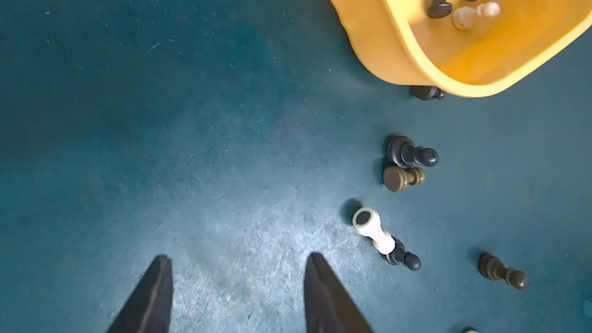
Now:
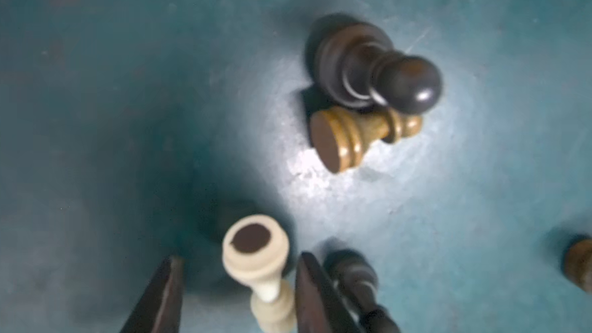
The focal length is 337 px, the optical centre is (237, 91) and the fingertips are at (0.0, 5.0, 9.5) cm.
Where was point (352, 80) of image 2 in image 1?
[404, 156]
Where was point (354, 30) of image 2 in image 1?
[403, 138]
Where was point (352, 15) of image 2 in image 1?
[402, 134]
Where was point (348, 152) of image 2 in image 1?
[401, 183]
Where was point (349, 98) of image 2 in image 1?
[401, 163]
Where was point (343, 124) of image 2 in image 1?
[400, 172]
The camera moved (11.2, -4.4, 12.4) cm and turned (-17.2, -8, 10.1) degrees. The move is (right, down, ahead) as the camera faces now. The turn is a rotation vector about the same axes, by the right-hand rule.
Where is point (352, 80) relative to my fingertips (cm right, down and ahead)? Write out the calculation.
Match in image 1: (404, 156)
Lens distortion: small
With the camera's turn undone = (404, 156) rotated by (17.2, 8, -10.1) degrees = (468, 18)
Disparity in x = 468 - 352 = 116 px
Pixels from centre = 468 - 237 = 231 px
Depth = (focal length * move right - pixels from centre * move ahead) / disparity = (337 * 11.2 - 231 * 12.4) / 116 = (3774.4 - 2864.4) / 116 = 910 / 116 = 7.8 cm
Right of the camera = (x - centre x) * depth / focal length = (352 - 237) * 7.8 / 337 = 2.7 cm
Down from the camera = (y - centre y) * depth / focal length = (80 - 91) * 7.8 / 337 = -0.3 cm
Offset = (right, down, depth) - fingertips = (2.7, -0.3, 7.8) - (0.0, 5.0, 9.5) = (2.7, -5.3, -1.7) cm
Would the fingertips close on that exact spot? no
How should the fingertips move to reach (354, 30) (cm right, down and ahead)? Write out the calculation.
Match in image 1: (403, 138)
Lens distortion: small
With the camera's turn undone = (403, 138) rotated by (17.2, 8, -10.1) degrees = (467, -2)
Disparity in x = 467 - 354 = 113 px
Pixels from centre = 467 - 237 = 230 px
Depth = (focal length * move right - pixels from centre * move ahead) / disparity = (337 * 11.2 - 230 * 12.4) / 113 = (3774.4 - 2852) / 113 = 922.4 / 113 = 8.2 cm
Right of the camera = (x - centre x) * depth / focal length = (354 - 237) * 8.2 / 337 = 2.8 cm
Down from the camera = (y - centre y) * depth / focal length = (30 - 91) * 8.2 / 337 = -1.5 cm
Offset = (right, down, depth) - fingertips = (2.8, -1.5, 8.2) - (0.0, 5.0, 9.5) = (2.8, -6.5, -1.3) cm
Would the fingertips close on that exact spot? no
